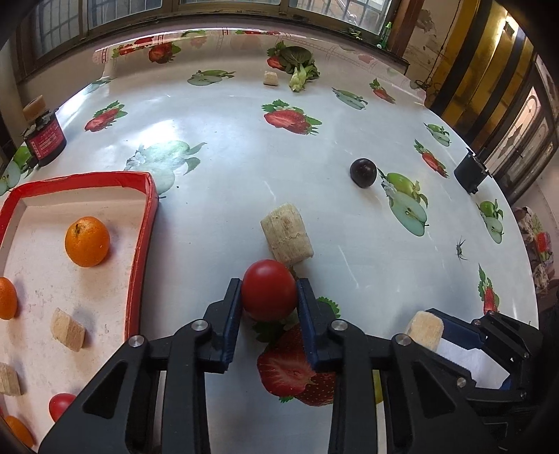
the red-rimmed white tray camera range	10.8 cm.
the red tomato at <268, 290> est. width	2.9 cm.
the red tomato at <268, 290> camera range	10.4 cm.
